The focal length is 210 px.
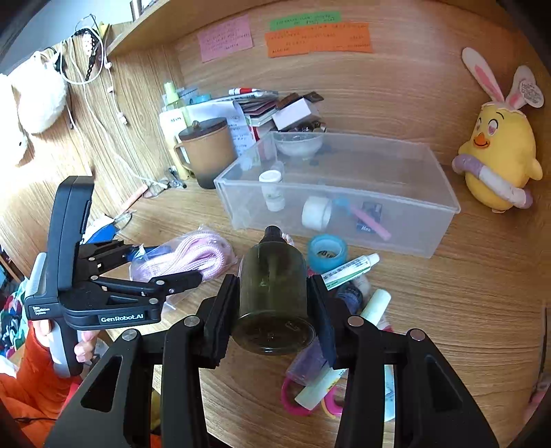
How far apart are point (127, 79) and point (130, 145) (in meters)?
0.164

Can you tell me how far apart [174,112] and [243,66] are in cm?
19.1

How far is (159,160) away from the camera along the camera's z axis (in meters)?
0.462

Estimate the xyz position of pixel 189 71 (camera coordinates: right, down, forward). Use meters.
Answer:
(-0.214, -0.415, 0.418)

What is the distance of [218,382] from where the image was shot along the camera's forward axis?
141mm

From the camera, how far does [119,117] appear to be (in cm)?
32.1

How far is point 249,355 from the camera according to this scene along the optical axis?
158 mm

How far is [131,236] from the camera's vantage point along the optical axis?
0.322m

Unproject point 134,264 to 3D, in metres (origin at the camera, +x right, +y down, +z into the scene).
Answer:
(-0.143, 0.037, 0.187)

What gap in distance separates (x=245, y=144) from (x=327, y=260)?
298 millimetres

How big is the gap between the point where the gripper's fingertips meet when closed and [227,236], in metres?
0.161

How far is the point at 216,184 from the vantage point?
0.762 ft

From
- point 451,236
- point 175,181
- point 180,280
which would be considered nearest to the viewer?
point 180,280

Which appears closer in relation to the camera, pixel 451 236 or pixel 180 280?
pixel 180 280

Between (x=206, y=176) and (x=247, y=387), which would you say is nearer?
(x=247, y=387)

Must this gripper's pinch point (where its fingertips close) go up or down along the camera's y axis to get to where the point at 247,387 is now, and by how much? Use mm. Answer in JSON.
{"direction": "down", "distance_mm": 90}

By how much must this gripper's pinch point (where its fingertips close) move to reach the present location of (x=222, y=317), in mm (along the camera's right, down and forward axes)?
(-21, -1, -49)

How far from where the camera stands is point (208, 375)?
146mm

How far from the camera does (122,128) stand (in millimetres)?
343

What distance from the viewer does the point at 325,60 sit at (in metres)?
0.299

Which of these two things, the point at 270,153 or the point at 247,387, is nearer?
the point at 247,387

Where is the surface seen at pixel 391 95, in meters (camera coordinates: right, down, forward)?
(0.222, -0.248, 0.289)

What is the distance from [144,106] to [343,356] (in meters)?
0.558

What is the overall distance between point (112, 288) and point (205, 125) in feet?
0.949

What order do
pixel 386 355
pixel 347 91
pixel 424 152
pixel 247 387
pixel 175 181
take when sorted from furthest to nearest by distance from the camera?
pixel 175 181 → pixel 347 91 → pixel 424 152 → pixel 247 387 → pixel 386 355

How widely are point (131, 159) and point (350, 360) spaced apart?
51.9 centimetres

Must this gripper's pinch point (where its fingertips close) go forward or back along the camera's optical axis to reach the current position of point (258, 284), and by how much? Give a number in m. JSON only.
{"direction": "back", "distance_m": 0.035}
